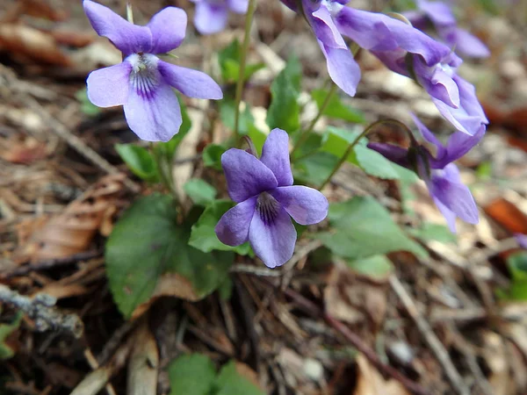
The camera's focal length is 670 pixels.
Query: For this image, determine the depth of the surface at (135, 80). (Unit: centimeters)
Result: The surface at (135, 80) sits about 10.1 centimeters away.
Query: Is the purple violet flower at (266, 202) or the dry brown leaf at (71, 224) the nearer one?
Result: I'd say the purple violet flower.
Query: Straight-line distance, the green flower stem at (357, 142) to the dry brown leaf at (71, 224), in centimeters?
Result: roughly 5.7 centimeters
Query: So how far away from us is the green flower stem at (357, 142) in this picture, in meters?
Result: The camera is 0.112 meters from the green flower stem at (357, 142).
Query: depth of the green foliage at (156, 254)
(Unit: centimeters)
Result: I'd estimate 12.0 centimeters.
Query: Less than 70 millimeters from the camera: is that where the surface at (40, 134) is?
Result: No.
